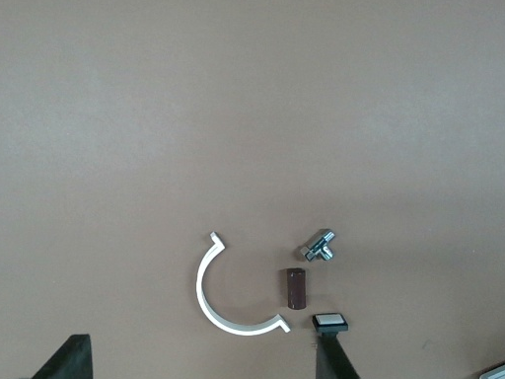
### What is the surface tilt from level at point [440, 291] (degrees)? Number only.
0

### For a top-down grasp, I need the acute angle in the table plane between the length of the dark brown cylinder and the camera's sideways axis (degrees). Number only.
89

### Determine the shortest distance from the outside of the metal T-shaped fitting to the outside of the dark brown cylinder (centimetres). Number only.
1.6

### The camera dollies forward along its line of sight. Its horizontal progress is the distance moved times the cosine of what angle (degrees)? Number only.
83

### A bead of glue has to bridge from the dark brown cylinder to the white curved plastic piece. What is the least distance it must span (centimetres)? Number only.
2.1

